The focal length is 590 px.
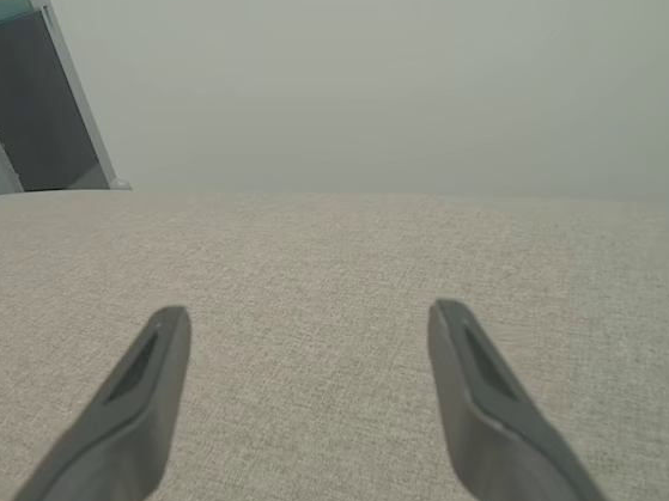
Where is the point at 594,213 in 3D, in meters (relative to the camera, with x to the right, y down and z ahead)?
(0.149, -0.021, 0.351)

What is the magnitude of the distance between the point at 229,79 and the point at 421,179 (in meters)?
0.270

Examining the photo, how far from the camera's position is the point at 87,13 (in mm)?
773

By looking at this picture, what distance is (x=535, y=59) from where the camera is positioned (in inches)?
23.36

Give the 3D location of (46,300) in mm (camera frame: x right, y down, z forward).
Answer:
(-168, 30, 335)

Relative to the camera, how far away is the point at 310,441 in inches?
8.31

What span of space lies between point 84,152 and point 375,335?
1710 millimetres

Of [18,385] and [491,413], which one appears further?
[18,385]

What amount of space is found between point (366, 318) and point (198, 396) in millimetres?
83

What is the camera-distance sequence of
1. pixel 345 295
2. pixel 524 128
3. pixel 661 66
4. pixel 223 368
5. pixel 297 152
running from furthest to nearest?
pixel 297 152, pixel 524 128, pixel 661 66, pixel 345 295, pixel 223 368

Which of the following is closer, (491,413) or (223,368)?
(491,413)

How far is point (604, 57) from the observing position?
57.0 cm

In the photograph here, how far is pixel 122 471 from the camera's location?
7.5 cm

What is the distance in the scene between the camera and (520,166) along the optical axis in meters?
0.653

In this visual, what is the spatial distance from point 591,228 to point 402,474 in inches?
7.70

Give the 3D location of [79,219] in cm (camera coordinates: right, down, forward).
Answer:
(-20.4, -2.5, 46.2)

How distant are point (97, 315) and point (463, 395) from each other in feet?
0.876

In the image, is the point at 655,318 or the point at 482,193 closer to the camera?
the point at 655,318

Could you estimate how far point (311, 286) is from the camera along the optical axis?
303 mm

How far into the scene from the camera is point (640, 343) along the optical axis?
23.3cm

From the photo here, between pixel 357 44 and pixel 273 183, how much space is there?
22.1 cm

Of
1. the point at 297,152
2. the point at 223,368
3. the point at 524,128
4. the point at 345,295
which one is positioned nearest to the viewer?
the point at 223,368

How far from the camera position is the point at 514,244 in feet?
1.050
